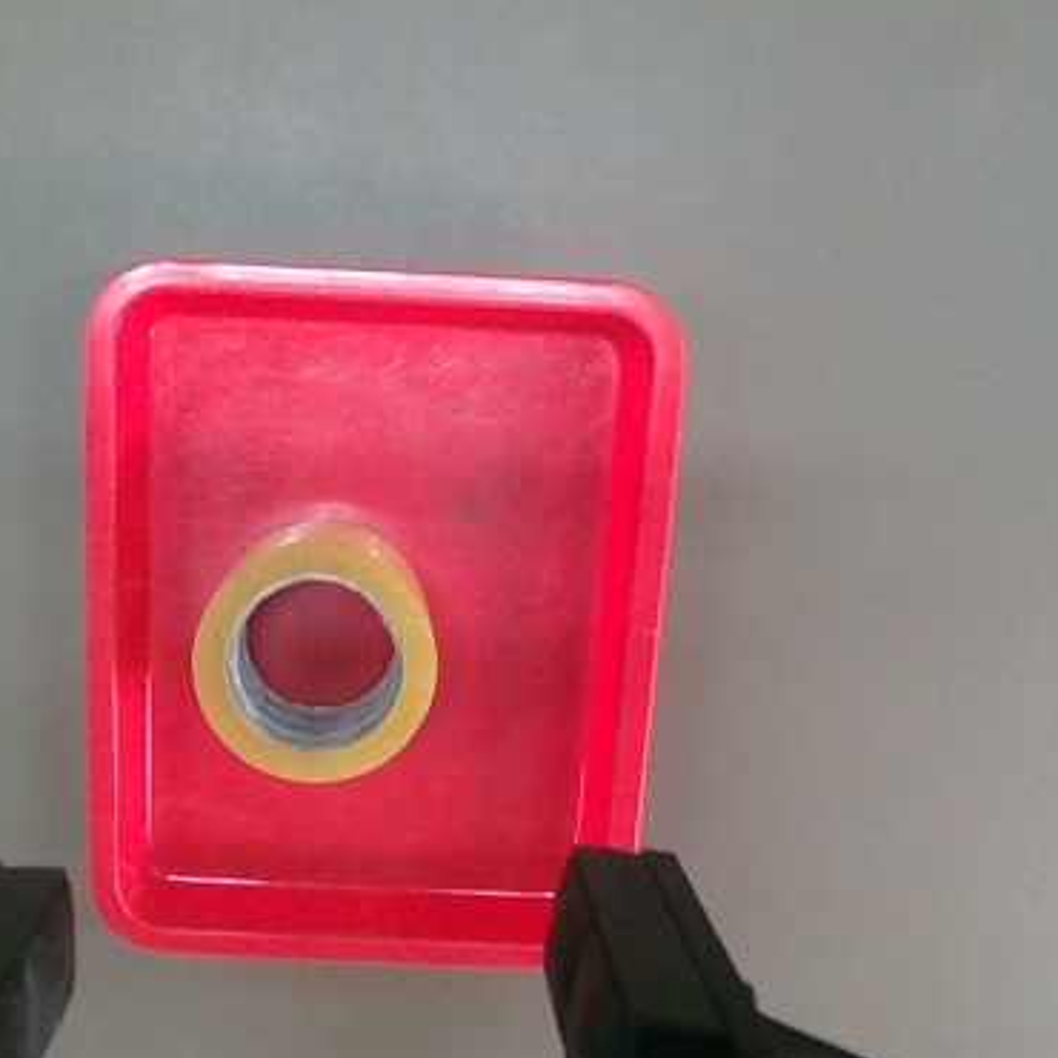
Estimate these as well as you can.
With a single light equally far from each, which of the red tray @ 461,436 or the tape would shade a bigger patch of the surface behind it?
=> The red tray
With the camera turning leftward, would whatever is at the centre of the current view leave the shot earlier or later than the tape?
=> Earlier
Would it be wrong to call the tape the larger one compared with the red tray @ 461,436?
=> Yes
